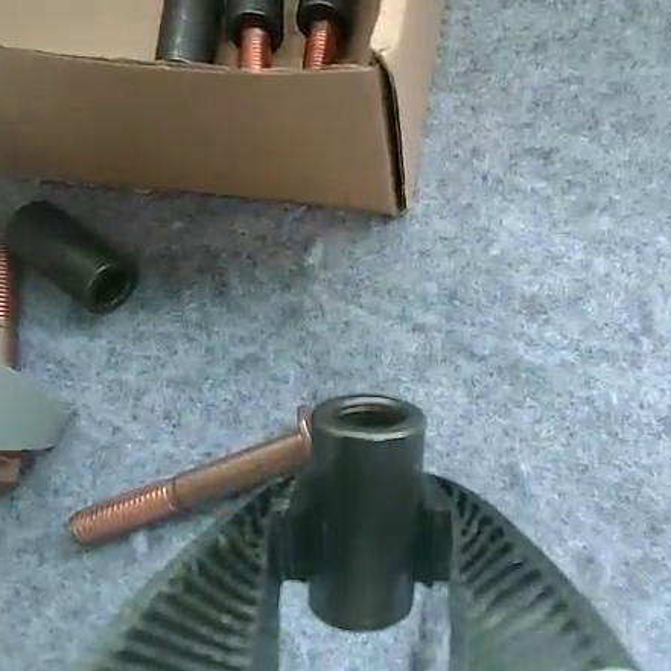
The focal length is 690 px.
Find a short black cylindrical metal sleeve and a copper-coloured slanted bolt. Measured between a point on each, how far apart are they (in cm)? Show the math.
Short black cylindrical metal sleeve: pixel (50, 242), depth ≈ 19.3 cm
Copper-coloured slanted bolt: pixel (238, 472), depth ≈ 17.9 cm
Difference across the image ≈ 8.3 cm
Depth difference = 19.3 - 17.9 = 1.4 cm
Total distance = √(difference across the image² + depth difference²) = √(8.3² + 1.4²) = 8.4 cm
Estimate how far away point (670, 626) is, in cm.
17.4
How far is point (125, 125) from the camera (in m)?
0.177
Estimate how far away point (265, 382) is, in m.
0.196
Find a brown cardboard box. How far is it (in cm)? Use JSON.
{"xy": [61, 95], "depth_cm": 16.7}
